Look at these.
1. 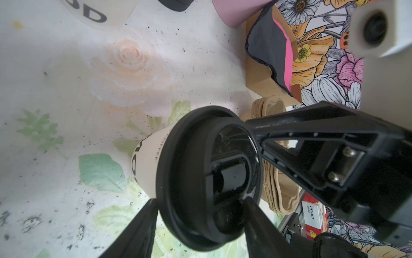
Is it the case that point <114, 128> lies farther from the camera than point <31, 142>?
yep
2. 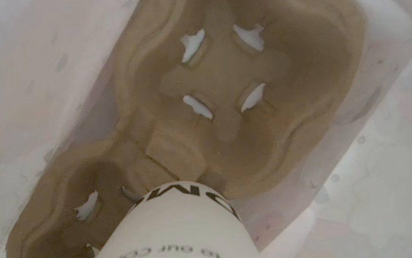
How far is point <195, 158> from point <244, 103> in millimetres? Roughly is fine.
40 mm
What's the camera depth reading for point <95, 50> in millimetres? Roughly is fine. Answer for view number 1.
148 mm
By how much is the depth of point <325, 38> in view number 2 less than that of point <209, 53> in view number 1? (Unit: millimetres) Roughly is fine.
117 mm
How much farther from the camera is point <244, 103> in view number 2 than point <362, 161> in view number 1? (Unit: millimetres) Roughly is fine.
75 mm
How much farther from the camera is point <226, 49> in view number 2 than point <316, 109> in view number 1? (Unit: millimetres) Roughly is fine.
35 mm
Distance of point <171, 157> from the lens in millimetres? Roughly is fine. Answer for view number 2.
159 mm
